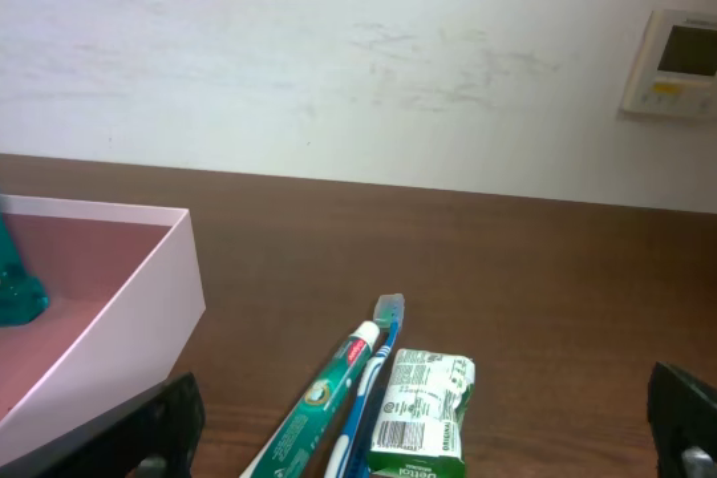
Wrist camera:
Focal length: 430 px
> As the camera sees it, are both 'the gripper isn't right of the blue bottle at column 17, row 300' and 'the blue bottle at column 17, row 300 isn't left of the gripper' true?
no
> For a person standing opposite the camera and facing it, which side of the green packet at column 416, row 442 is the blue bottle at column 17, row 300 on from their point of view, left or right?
right
